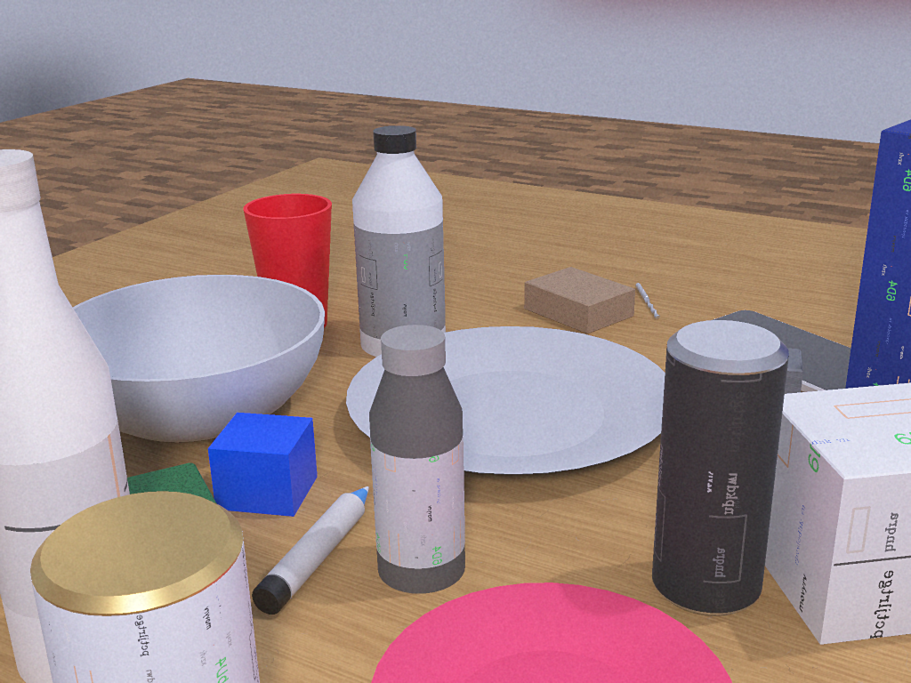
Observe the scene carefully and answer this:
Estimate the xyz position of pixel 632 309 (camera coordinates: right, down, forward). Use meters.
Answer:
(0.140, -0.025, 0.856)

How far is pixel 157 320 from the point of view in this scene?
2.515 feet

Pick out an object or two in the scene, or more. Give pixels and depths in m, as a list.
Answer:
- bowl (200, 344): 0.771 m

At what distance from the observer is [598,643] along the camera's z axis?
1.603ft

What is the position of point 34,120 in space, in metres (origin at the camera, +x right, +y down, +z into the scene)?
(-2.148, -1.127, 5.534)

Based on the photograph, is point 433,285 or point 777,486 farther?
point 433,285

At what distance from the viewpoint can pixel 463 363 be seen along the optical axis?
30.13 inches

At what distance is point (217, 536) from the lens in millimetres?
390

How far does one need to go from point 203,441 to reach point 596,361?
271mm

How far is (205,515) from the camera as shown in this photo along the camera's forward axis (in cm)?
40.3

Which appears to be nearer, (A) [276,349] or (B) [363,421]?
(B) [363,421]

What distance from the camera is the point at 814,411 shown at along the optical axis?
0.516 meters

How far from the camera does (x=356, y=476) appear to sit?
642 millimetres

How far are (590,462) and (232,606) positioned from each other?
0.278m

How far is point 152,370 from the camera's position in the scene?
753 mm

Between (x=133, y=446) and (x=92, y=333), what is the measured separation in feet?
0.323

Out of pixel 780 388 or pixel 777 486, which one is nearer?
pixel 780 388

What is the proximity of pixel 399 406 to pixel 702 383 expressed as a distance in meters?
0.137
